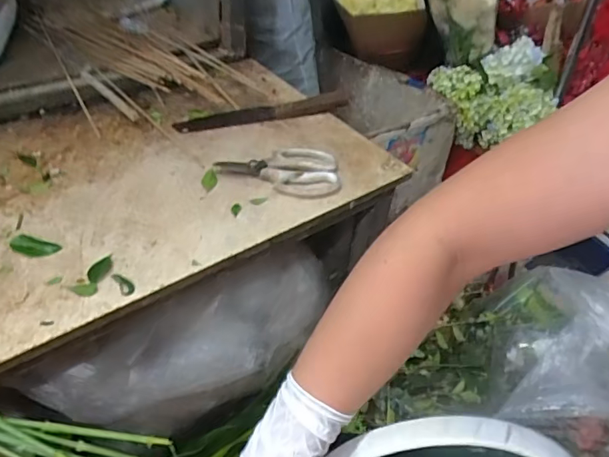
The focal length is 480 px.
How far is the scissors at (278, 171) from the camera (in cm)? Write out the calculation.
Edges: (213, 166), (338, 166)
Physical size across the line of sight ≈ 16.8 cm
Size in pixels = 338 − 213 = 125 px
Distance = focal length × physical size ÷ size in pixels = 480 × 16.8 ÷ 125 = 64.5 cm
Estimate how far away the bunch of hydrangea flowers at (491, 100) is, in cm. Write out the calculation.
Edges: (454, 127), (554, 79)
Physical size across the line of sight ≈ 23.5 cm
Size in pixels = √((554 − 454)² + (127 − 79)²) = 111 px
Distance = focal length × physical size ÷ size in pixels = 480 × 23.5 ÷ 111 = 101.6 cm
